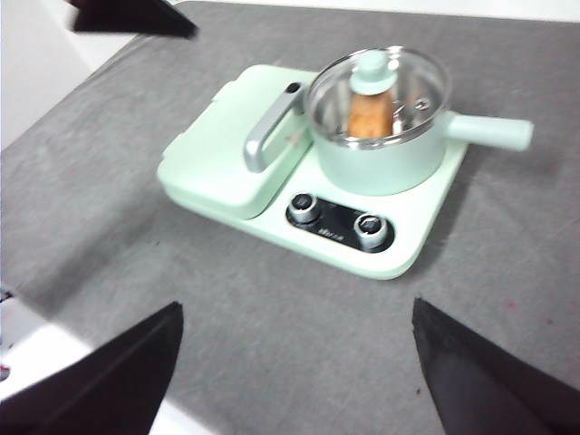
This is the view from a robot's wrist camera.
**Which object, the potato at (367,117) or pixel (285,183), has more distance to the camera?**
pixel (285,183)

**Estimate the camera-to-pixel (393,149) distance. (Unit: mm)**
416 mm

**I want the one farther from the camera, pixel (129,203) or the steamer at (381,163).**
pixel (129,203)

